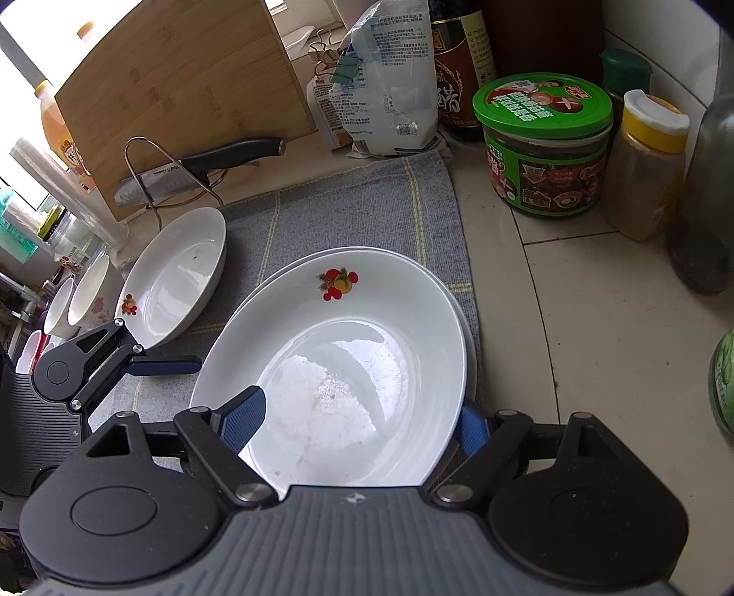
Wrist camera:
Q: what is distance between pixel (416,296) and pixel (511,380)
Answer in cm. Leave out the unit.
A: 7.9
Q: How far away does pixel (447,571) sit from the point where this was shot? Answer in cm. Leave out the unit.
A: 3.7
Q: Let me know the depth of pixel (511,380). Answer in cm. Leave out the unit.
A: 17.9
